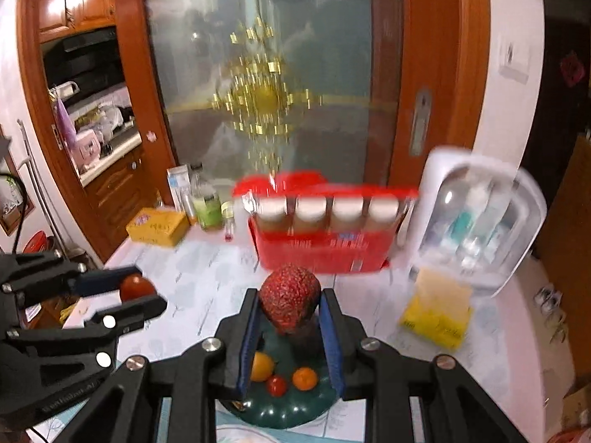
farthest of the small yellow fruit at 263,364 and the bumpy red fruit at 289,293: small yellow fruit
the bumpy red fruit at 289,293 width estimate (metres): 0.03
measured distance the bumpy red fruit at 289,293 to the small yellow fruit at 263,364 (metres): 0.33
